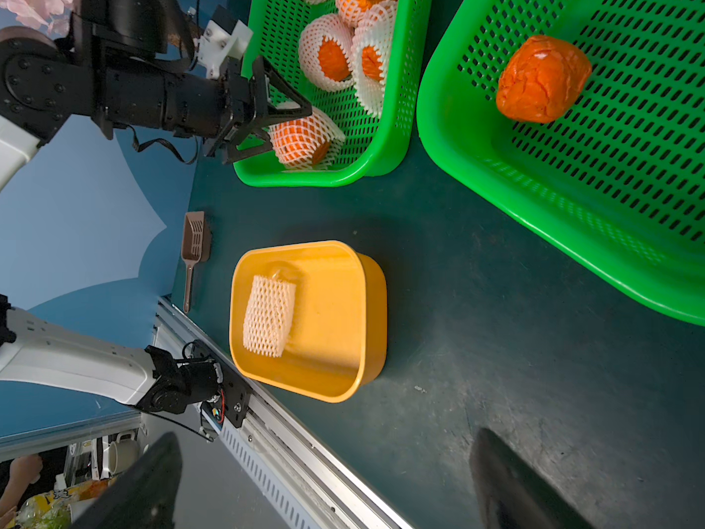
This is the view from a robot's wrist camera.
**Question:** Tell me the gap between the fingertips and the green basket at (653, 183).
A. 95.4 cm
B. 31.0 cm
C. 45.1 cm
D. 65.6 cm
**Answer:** B

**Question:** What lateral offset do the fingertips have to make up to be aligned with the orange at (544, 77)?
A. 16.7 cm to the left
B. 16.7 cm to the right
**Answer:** B

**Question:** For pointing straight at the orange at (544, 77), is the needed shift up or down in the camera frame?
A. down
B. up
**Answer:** B

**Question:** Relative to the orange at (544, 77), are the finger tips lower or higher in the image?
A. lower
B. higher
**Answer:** A

